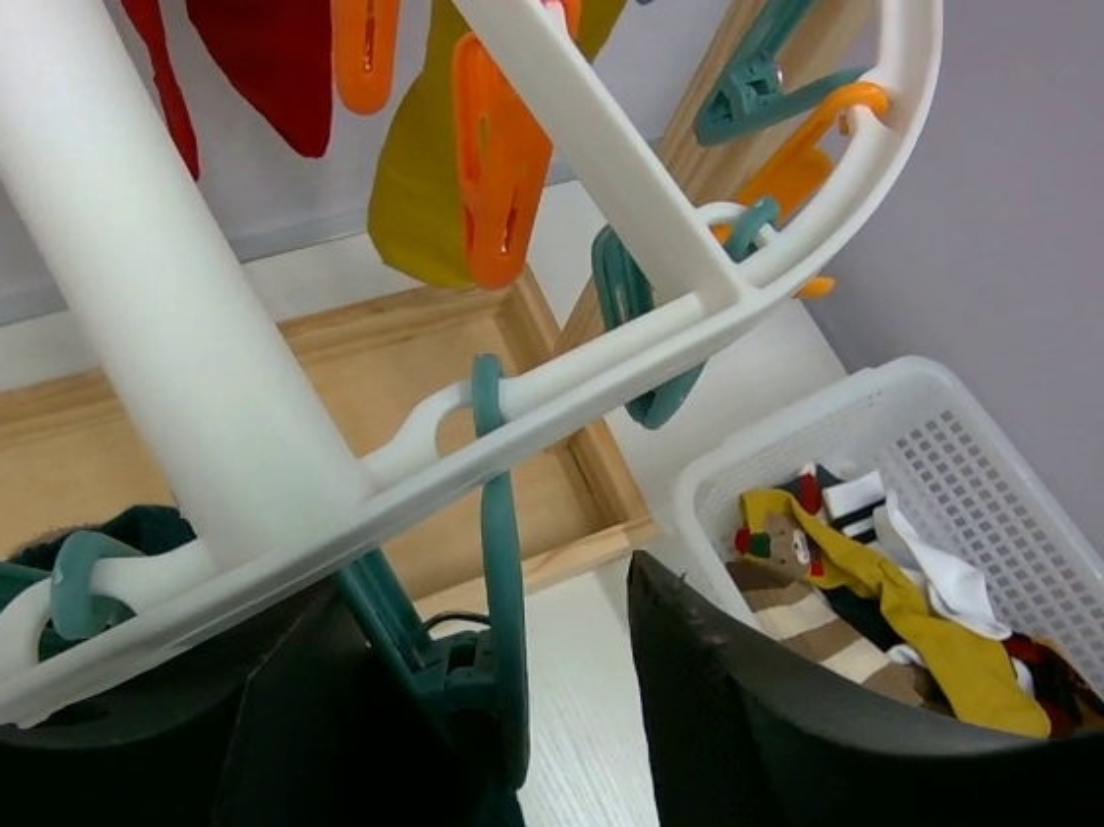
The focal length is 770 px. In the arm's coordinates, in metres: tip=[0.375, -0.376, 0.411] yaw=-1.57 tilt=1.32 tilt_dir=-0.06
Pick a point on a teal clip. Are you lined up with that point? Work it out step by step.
Teal clip: at (460, 672)
Going straight down, the gripper lands at: (490, 571)
Error right in the picture ≈ -0.007 m
Error up in the picture ≈ -0.022 m
Picture right, in the arm's axes = (cos(yaw), sin(yaw)) = (cos(-1.57), sin(-1.57)) = (0.001, -1.000)
Picture up, in the arm's axes = (-sin(yaw), cos(yaw)) = (1.000, 0.001)
Move = error right × picture right + error up × picture up = -0.007 × (0.001, -1.000) + (-0.022) × (1.000, 0.001) = (-0.022, 0.007) m
New position = tip + move = (0.375, -0.376) + (-0.022, 0.007) = (0.353, -0.369) m
Length of the move = √((-0.022)² + 0.007²) = 0.023 m
Lined up (within 0.02 m)? 0.023 ≥ 0.02, so no
